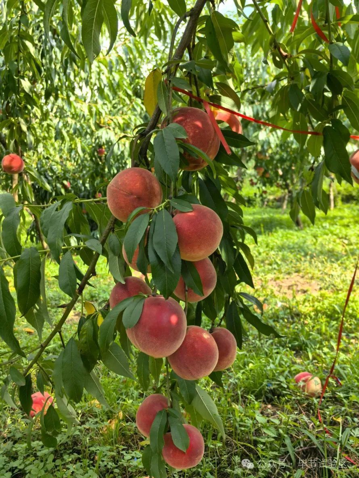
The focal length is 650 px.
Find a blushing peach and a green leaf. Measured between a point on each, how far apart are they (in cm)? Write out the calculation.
Blushing peach: at (159, 327), depth: about 84.0 cm
Green leaf: at (28, 279), depth: about 95.6 cm
Difference across the image: about 20.2 cm
Depth difference = 95.6 - 84.0 = 11.6 cm
Total distance = sqrt(difference across the image^2 + depth difference^2) = sqrt(20.2^2 + 11.6^2) = 23.3 cm
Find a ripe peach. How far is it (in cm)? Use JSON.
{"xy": [197, 135], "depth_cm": 90.2}
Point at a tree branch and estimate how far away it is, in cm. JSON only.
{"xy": [75, 297], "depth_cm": 96.3}
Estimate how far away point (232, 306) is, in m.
1.093
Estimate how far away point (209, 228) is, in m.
0.811
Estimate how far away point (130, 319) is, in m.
0.842
